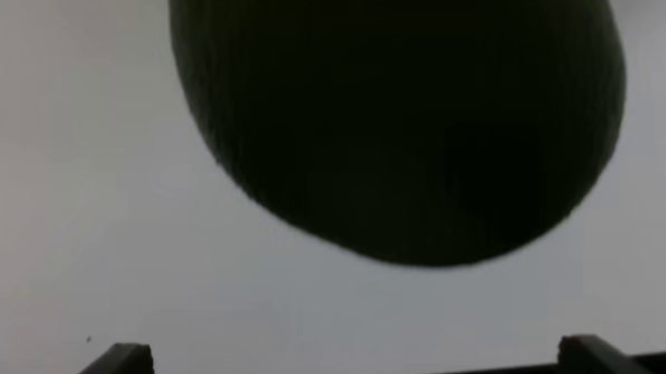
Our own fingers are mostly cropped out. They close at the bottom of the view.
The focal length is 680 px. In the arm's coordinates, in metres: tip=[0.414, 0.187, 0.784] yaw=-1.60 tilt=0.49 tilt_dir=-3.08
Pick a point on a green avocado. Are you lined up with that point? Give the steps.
Green avocado: pixel (407, 84)
Where the gripper would land: (334, 97)
Error right in the picture ≈ 0.007 m
Error up in the picture ≈ 0.053 m
Picture right, in the arm's axes = (cos(yaw), sin(yaw)) = (cos(-1.60), sin(-1.60)) = (-0.029, -1.000)
Picture up, in the arm's axes = (-sin(yaw), cos(yaw)) = (1.000, -0.029)
Move = error right × picture right + error up × picture up = 0.007 × (-0.029, -1.000) + 0.053 × (1.000, -0.029) = (0.053, -0.009) m
New position = tip + move = (0.414, 0.187) + (0.053, -0.009) = (0.467, 0.178) m
Distance to move = √(0.053² + (-0.009)²) = 0.054 m
Lined up (within 0.02 m)? 0.054 ≥ 0.02, so no
